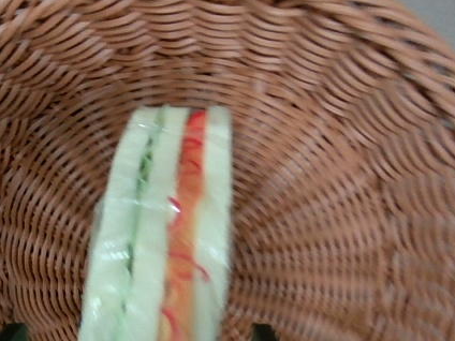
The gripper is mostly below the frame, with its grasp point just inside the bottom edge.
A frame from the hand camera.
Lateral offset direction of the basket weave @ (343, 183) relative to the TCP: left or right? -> Right.
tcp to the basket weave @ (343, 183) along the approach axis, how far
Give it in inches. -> Roughly 2.2 in.
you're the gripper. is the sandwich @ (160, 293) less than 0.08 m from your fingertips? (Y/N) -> Y.
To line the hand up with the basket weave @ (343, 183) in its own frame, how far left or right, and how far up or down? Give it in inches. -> Right by 3.9 in; up by 2.1 in.
